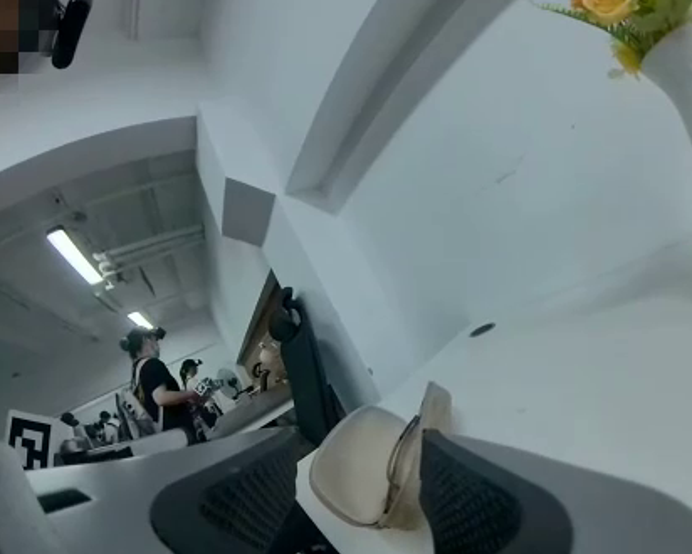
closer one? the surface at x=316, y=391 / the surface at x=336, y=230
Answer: the surface at x=316, y=391
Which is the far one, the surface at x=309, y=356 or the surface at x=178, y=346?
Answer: the surface at x=178, y=346
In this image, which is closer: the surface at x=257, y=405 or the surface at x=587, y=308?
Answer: the surface at x=587, y=308
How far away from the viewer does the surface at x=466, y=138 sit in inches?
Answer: 21.2 inches
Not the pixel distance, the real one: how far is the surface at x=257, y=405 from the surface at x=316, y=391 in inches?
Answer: 33.6 inches
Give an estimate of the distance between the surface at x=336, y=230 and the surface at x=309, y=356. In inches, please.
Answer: 19.4 inches
